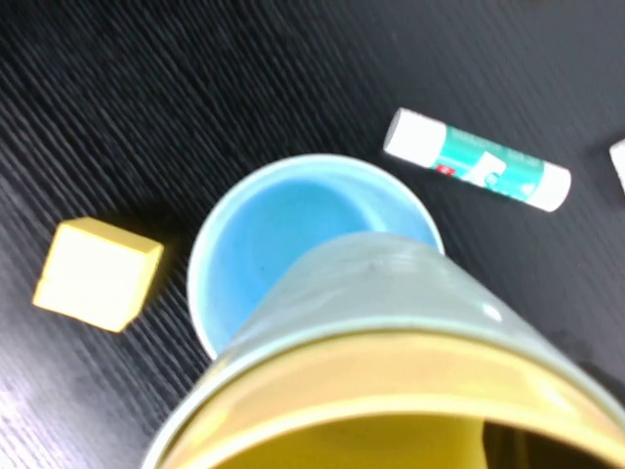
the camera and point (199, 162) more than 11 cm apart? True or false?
true

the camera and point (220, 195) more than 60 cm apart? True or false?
false

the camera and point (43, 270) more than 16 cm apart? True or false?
true

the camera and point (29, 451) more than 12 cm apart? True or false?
true

